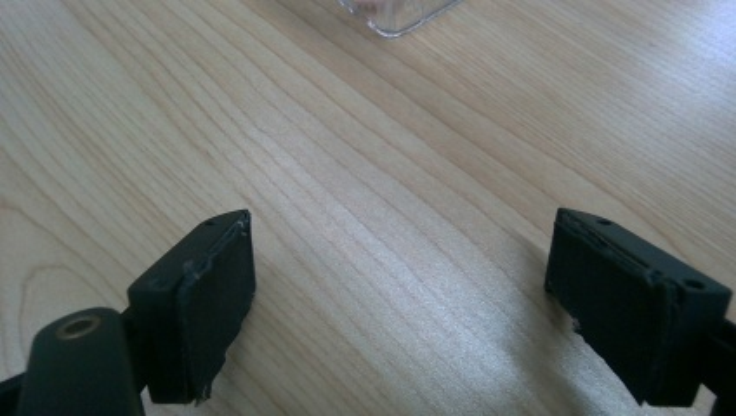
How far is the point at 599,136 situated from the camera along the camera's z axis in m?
0.124

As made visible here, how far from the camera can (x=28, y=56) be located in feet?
0.485

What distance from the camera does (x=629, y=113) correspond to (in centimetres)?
12.7

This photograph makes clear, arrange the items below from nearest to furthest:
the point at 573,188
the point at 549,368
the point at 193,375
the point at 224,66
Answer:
the point at 193,375 < the point at 549,368 < the point at 573,188 < the point at 224,66

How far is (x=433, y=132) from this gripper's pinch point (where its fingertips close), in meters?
0.037

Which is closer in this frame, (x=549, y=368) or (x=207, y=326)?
(x=207, y=326)

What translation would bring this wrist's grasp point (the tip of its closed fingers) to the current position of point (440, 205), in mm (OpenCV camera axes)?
(13, -7, 2)

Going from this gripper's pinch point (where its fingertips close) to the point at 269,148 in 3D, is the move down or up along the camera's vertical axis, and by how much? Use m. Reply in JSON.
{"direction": "up", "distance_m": 0.026}

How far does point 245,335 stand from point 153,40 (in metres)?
0.125

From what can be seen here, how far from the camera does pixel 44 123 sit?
13.2 cm

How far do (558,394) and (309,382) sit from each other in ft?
0.199

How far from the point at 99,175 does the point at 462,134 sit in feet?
0.392

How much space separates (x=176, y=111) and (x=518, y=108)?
0.120 meters

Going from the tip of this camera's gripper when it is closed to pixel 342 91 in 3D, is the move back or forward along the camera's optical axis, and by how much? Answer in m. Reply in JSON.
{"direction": "forward", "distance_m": 0.023}

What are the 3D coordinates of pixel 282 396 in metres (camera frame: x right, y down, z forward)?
(-0.021, 0.046, 0.092)

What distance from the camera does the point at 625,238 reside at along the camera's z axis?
71 mm

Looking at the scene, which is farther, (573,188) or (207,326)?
(573,188)

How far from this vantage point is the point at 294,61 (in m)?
0.142

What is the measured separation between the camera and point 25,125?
0.434 feet

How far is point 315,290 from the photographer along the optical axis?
4.07 inches

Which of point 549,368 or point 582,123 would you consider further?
point 582,123

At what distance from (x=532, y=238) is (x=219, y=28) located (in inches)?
5.57

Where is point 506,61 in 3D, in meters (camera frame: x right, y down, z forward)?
(0.051, -0.054, 0.140)

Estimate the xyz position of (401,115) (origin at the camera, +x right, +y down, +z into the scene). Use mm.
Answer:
(12, -32, 129)

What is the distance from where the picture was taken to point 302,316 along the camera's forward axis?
10.0 centimetres

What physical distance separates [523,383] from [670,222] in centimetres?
6.6

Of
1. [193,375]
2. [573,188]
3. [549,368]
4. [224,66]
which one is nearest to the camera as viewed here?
[193,375]
